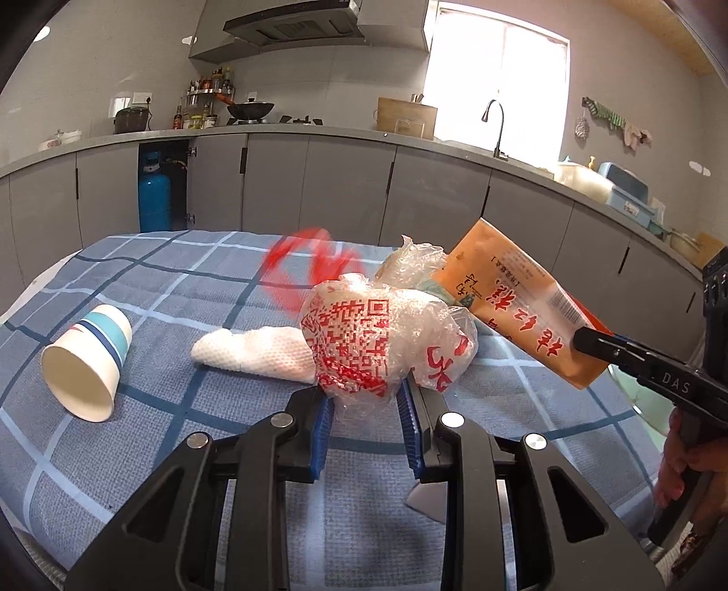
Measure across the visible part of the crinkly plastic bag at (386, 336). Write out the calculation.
Physical span ≈ 4.3 cm
Edge pixels: (378, 284), (396, 392)
Apparent span = √((396 - 378)² + (392 - 284)²) = 109 px
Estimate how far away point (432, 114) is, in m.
1.33
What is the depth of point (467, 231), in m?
1.18
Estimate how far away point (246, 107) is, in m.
1.34
